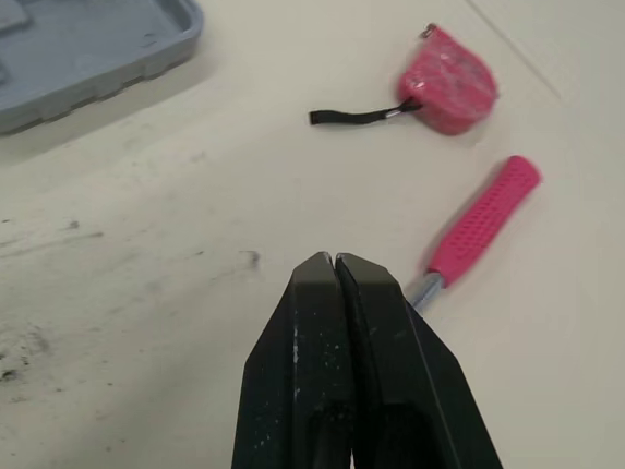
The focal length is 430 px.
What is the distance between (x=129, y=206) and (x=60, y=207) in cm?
2.8

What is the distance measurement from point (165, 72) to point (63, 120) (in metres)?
0.054

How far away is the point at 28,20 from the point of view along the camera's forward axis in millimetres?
194

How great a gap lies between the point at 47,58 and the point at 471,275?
231 millimetres

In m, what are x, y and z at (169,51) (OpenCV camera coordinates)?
(-0.069, -0.088, 0.204)

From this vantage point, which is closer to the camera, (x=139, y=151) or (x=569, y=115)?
(x=139, y=151)

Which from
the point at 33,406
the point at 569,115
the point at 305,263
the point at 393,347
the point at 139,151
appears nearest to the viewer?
the point at 393,347

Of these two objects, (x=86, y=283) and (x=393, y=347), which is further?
(x=86, y=283)

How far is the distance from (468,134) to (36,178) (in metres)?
0.230

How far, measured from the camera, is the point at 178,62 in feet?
0.704

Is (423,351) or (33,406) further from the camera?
(33,406)

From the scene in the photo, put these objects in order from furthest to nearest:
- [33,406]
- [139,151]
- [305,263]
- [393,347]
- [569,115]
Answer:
[569,115], [139,151], [33,406], [305,263], [393,347]

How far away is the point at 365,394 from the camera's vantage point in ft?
0.203

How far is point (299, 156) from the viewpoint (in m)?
0.221

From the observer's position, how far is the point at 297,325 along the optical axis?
68 millimetres

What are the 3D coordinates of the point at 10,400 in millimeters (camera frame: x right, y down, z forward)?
(-111, 61, 154)

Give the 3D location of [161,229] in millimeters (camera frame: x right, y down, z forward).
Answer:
(-67, -2, 189)

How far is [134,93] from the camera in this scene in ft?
0.672

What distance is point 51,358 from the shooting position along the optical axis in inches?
6.36

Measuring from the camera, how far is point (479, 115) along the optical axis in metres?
0.249

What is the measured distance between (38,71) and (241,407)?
194 mm

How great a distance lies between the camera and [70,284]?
0.563 ft

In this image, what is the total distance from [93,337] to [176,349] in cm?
3.3
